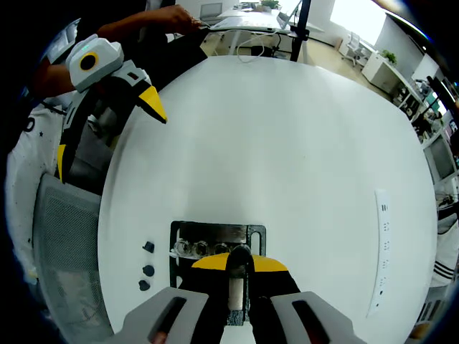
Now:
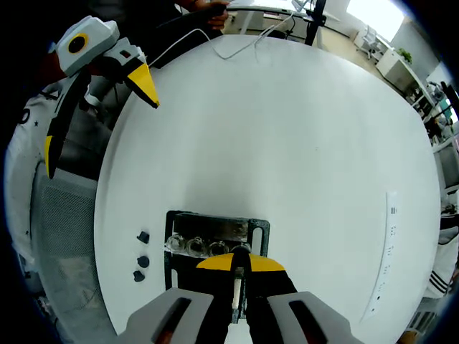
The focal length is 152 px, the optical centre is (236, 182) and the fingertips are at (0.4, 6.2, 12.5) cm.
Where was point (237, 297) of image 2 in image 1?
[237, 298]
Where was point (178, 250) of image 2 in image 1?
[184, 254]
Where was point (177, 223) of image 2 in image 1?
[182, 230]
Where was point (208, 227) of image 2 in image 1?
[210, 232]
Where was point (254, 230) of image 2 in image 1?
[252, 234]
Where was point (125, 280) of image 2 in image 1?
[131, 289]
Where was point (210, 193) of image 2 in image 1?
[209, 203]
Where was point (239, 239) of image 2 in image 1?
[239, 240]
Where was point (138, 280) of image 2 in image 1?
[144, 289]
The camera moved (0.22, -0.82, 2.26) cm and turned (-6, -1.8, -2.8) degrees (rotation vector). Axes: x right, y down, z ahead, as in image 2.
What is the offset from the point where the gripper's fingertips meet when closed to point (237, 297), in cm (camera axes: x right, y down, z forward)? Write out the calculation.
Match in image 1: (237, 298)
Lens distortion: large, but it mostly cancels out here
With the camera's turn undone = (237, 298) rotated by (6, 1.8, 2.8) degrees = (237, 275)
Parallax in y = 275 - 297 = -22 px
Pixels from centre = 275 - 182 = 93 px
Depth = (focal length · move down - pixels from centre · move ahead) / parallax = (152 · (-0.82) - 93 · 2.26) / (-22) = (-124.64 - 210.18) / (-22) = -334.82 / (-22) = 15.2 cm
Right of the camera ≈ 0.0 cm
Down from the camera ≈ 14.6 cm
From the fingertips = (right, down, depth) - fingertips = (0.0, 14.6, 15.2) - (0.4, 6.2, 12.5) = (-0.4, 8.4, 2.7) cm
Between the fingers? no
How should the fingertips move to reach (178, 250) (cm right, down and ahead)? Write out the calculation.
Match in image 1: (184, 254)
Lens distortion: large, but it mostly cancels out here
With the camera's turn undone = (184, 254) rotated by (6, 1.8, 2.8) degrees = (188, 232)
Parallax in y = 232 - 250 = -18 px
Pixels from centre = 232 - 182 = 50 px
Depth = (focal length · move down - pixels from centre · move ahead) / parallax = (152 · (-0.82) - 50 · 2.26) / (-18) = (-124.64 - 113) / (-18) = -237.64 / (-18) = 13.2 cm
Right of the camera ≈ -5.8 cm
Down from the camera ≈ 6.8 cm
From the fingertips = (right, down, depth) - fingertips = (-5.8, 6.8, 13.2) - (0.4, 6.2, 12.5) = (-6.2, 0.6, 0.7) cm
Between the fingers? no
